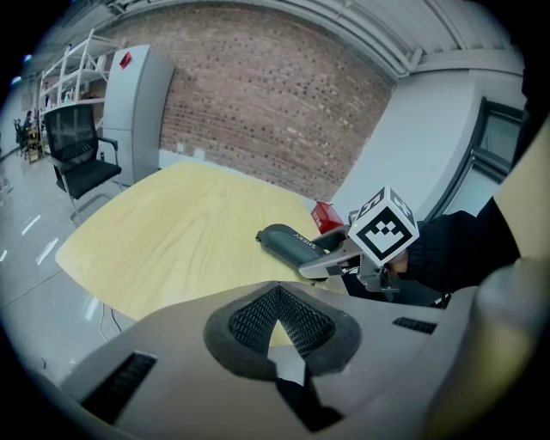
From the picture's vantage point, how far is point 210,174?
46.4cm

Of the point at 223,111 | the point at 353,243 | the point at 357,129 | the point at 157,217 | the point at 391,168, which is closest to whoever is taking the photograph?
the point at 353,243

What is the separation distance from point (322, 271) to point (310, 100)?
5.729 ft

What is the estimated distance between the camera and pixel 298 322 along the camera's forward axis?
0.07 m

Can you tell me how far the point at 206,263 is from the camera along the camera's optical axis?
7.79 inches

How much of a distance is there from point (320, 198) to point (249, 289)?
2012 millimetres

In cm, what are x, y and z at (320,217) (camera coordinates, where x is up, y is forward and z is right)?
(0.4, 125.1, 43.4)

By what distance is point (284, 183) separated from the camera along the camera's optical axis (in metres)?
1.77

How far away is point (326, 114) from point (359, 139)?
579 millimetres

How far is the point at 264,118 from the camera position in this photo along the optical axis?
1.26m

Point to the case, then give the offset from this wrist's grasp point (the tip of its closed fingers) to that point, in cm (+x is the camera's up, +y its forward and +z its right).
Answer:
[289, 242], offset (0.7, 13.3, 1.5)

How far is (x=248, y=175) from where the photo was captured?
65.81 inches

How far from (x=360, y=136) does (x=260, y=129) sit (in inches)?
51.29

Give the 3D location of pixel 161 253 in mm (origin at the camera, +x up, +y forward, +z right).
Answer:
(-60, 170, -193)

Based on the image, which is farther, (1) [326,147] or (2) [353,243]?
(1) [326,147]

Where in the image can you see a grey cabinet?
[137,95]

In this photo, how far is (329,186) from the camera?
72.00 inches

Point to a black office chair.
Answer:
(76,155)

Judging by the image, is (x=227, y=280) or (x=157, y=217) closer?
(x=227, y=280)

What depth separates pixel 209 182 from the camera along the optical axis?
41.0 centimetres
